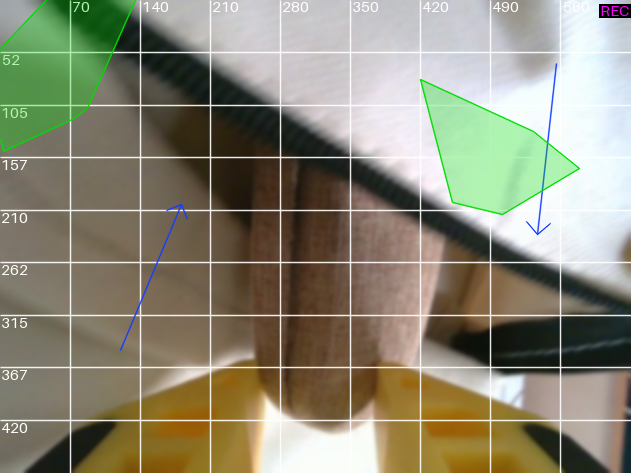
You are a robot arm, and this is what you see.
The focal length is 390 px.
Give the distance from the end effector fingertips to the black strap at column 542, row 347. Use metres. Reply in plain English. Right now, the black strap at column 542, row 347 is 0.068 m from the gripper tips.
